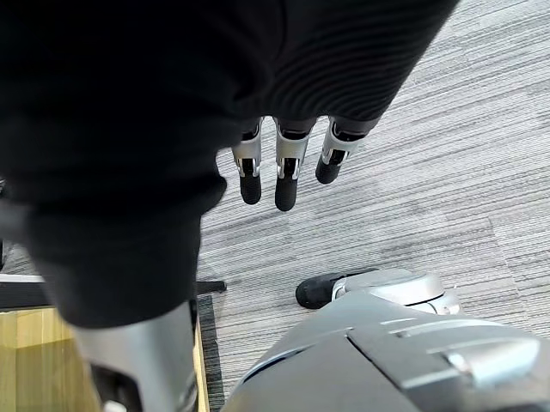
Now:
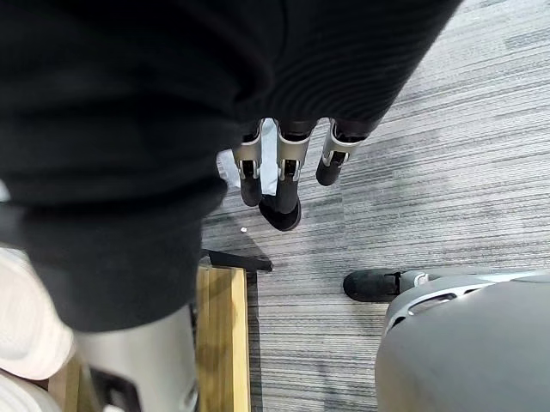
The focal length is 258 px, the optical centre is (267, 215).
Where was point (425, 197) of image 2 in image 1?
[360, 202]
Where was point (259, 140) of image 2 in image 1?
on the gripper
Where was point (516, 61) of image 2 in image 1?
[425, 70]
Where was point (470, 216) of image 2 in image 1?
[400, 216]
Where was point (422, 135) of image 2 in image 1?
hidden
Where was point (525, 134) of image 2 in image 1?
[439, 136]
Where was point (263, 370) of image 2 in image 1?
[225, 394]
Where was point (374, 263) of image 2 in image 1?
[321, 270]
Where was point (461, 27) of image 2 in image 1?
hidden
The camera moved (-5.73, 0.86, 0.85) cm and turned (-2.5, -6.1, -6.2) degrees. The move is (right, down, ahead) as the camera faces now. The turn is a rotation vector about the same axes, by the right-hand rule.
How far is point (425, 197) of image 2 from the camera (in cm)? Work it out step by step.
Same point in image 1: (360, 202)
Lens distortion: small
With the camera's turn undone = (360, 202) rotated by (2.5, 6.1, 6.2) degrees = (394, 202)
Parallax in x = 394 - 425 = -31 px
Pixels from centre = 394 - 267 = 127 px
Depth = (focal length * move right - pixels from centre * move ahead) / parallax = (258 * (-5.73) - 127 * 0.85) / (-31) = (-1478.34 - 107.95) / (-31) = -1586.29 / (-31) = 51.2 cm
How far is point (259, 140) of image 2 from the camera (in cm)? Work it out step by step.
Same point in image 1: it moves with the camera, so can't triangulate
Estimated depth: about 12.0 cm
